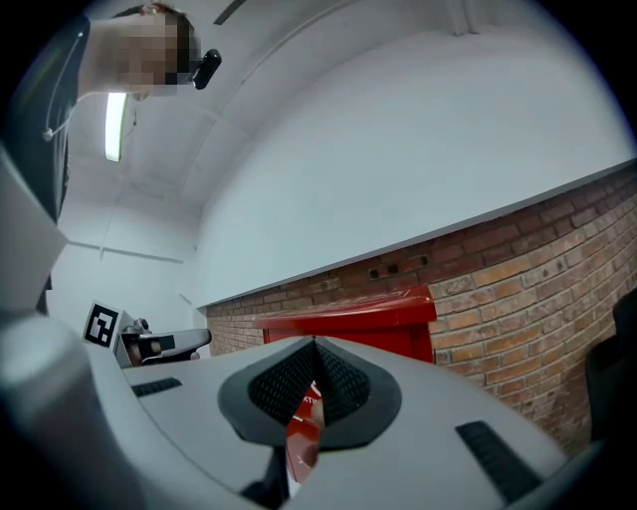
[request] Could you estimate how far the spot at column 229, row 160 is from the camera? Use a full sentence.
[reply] Along the camera's viewing axis, the spot at column 229, row 160 is 158.8 centimetres out.
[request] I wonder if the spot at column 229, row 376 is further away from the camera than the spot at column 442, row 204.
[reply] no
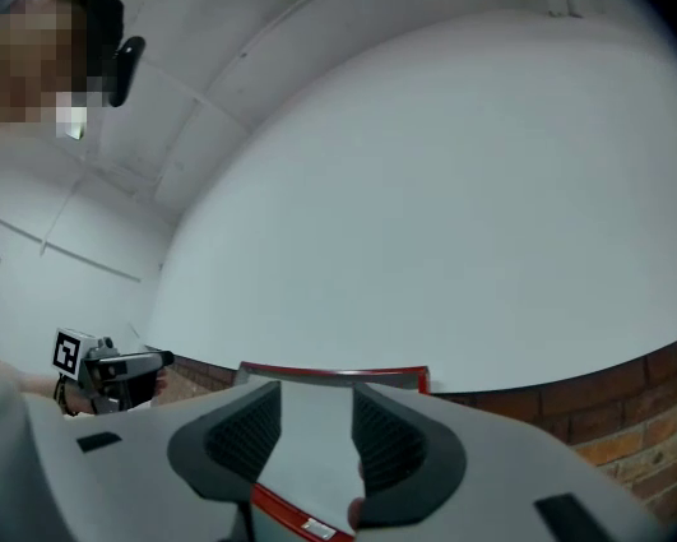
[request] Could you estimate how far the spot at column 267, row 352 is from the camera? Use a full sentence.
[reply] Along the camera's viewing axis, the spot at column 267, row 352 is 37.1 centimetres out.
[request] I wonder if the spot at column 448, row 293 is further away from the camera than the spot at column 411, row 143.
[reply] no
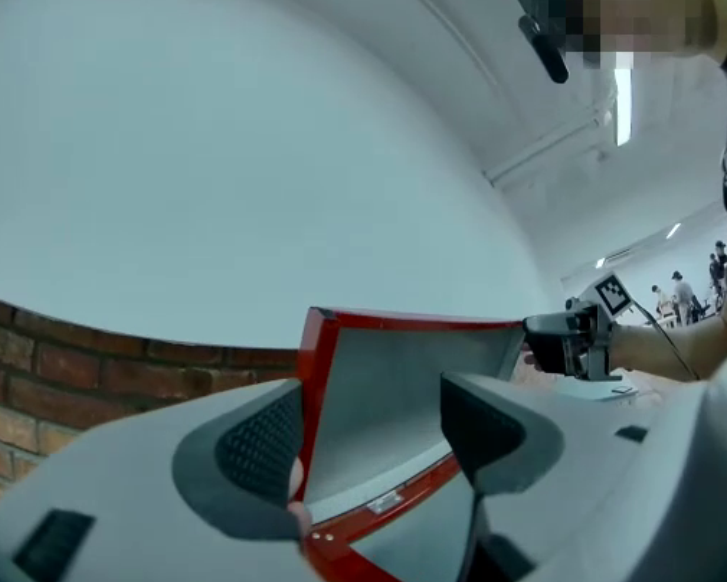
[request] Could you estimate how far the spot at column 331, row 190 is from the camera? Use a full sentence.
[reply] Along the camera's viewing axis, the spot at column 331, row 190 is 38.0 centimetres out.
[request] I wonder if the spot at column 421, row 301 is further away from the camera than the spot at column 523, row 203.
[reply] no
